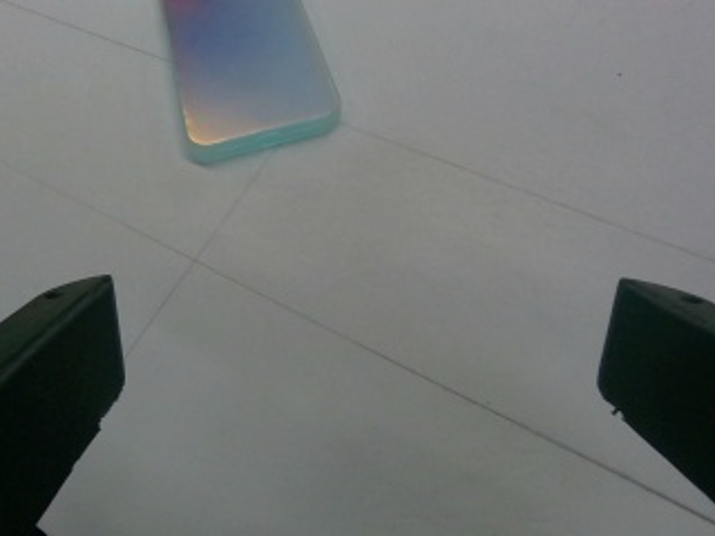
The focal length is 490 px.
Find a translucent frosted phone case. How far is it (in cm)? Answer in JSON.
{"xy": [258, 94], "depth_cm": 23.1}
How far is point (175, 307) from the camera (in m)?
0.20
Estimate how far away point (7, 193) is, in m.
0.23
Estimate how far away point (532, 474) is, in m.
0.16
